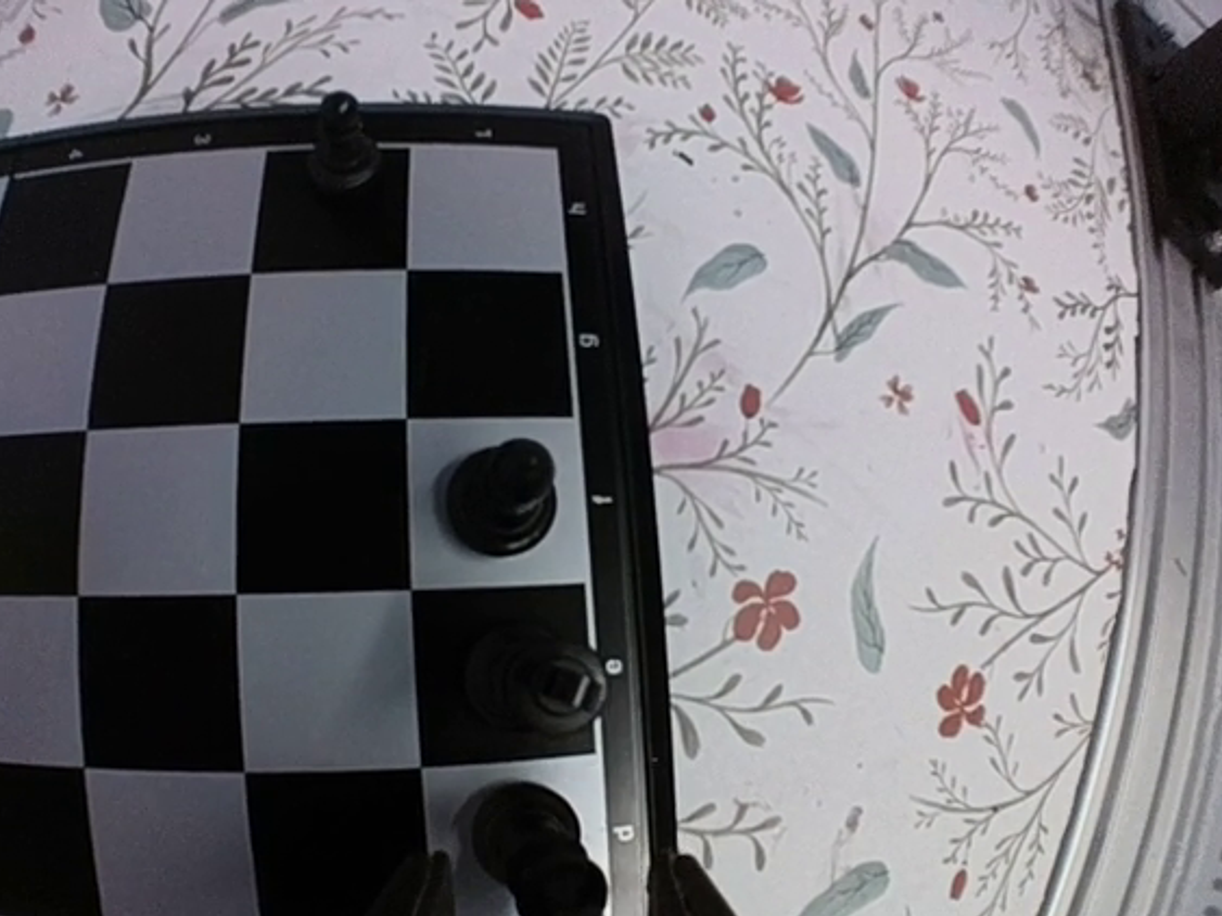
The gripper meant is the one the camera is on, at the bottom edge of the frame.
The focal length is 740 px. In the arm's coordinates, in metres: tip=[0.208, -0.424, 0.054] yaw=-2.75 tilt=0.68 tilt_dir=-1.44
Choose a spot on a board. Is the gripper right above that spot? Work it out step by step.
Board: pixel (166, 435)
Going straight down, the gripper lands at: (543, 873)
Gap right in the image ≈ -0.067 m
Gap up in the image ≈ 0.071 m
Image right, in the arm's axes = (cos(yaw), sin(yaw)) = (cos(-2.75), sin(-2.75)) = (-0.924, -0.382)
Image up, in the arm's axes = (-sin(yaw), cos(yaw)) = (0.382, -0.924)
Move = gap right × image right + gap up × image up = -0.067 × (-0.924, -0.382) + 0.071 × (0.382, -0.924) = (0.089, -0.040) m
New position = tip + move = (0.208, -0.424) + (0.089, -0.040) = (0.297, -0.464) m
Distance to move = √(0.089² + (-0.040)²) = 0.098 m
Lined up (within 0.02 m)? 0.098 ≥ 0.02, so no
